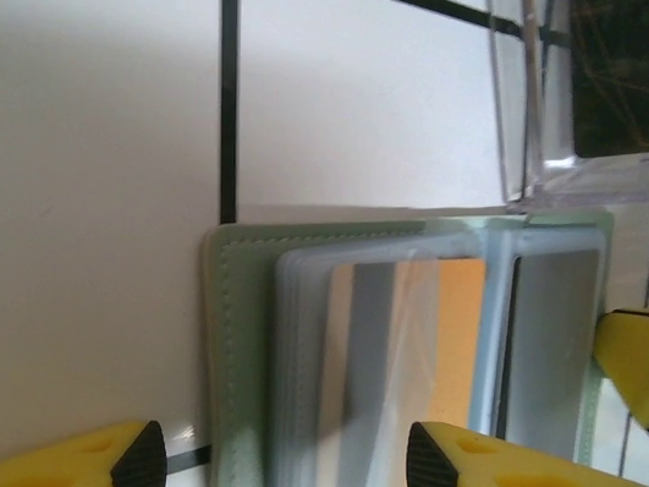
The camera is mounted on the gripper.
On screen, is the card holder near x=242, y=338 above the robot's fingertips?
Yes.

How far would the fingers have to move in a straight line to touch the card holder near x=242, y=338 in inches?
I estimate 0.9 inches.

